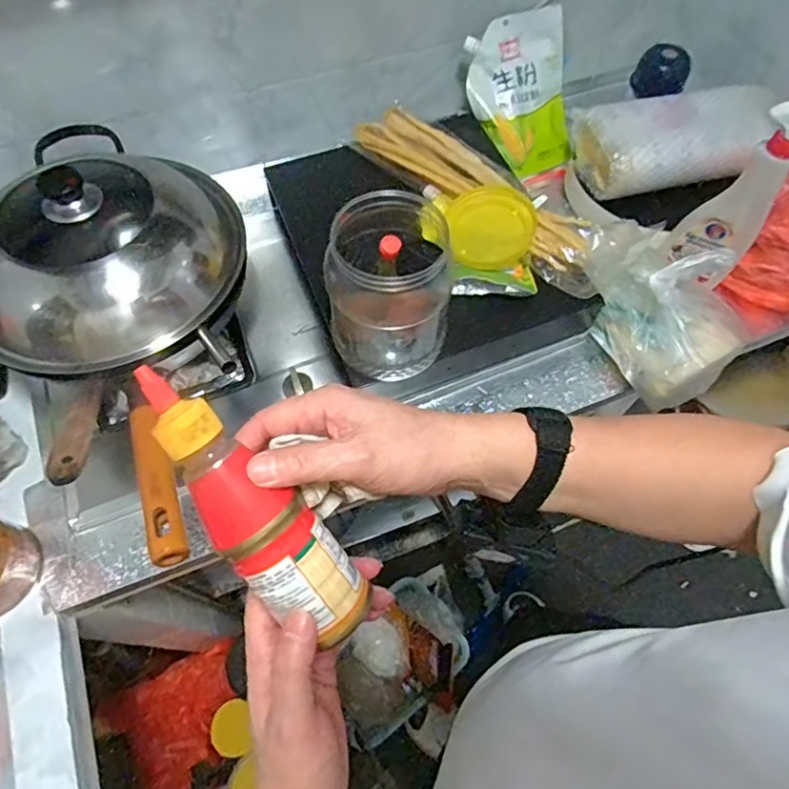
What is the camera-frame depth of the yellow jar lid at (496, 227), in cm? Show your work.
Edge pixels: (445, 220), (538, 220)
Physical size across the line of sight ≈ 11.8 cm
Size in the image = 538 - 445 = 93 px
Focal length ≈ 550 px
Distance from the camera = focal length · physical size / size in the image = 550 · 11.8 / 93 = 69.8 cm
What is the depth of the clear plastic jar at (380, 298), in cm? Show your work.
Edge pixels: (387, 189), (387, 382)
Physical size across the line of sight ≈ 21.4 cm
Size in the image = 382 - 189 = 193 px
Distance from the camera = focal length · physical size / size in the image = 550 · 21.4 / 193 = 61.0 cm
